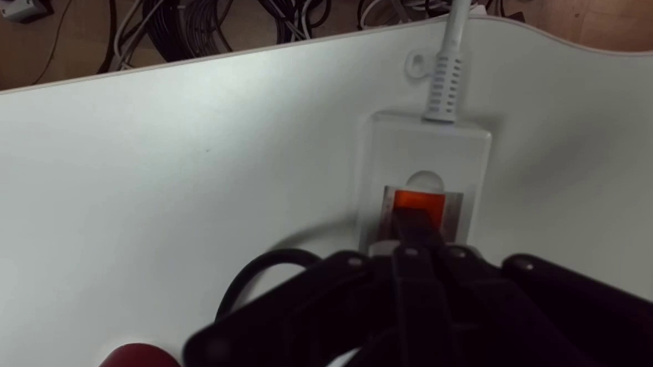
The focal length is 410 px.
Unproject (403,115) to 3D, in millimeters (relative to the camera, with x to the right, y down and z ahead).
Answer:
(37, -33, 197)

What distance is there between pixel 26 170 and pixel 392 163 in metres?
0.191

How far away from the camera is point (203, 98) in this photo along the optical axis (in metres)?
0.204

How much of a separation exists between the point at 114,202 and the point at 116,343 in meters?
0.088

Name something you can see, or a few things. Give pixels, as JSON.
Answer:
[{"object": "switch", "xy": [428, 201]}]

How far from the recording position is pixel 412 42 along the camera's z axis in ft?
0.628

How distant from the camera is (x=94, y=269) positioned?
231mm

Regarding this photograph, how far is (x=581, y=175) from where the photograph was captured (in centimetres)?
20.3

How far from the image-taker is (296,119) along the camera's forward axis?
20.4 cm

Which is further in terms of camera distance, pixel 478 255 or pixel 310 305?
pixel 478 255

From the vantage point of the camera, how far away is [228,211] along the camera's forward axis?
21.8 cm

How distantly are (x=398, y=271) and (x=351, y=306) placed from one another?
0.059 feet

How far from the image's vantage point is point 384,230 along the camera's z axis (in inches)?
7.46

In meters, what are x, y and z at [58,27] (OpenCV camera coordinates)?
(-0.593, -0.346, 0.929)

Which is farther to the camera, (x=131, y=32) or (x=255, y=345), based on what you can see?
(x=131, y=32)

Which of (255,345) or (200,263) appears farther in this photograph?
(200,263)

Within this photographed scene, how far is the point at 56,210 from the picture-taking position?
22.3cm

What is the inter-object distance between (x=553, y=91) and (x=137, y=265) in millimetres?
235
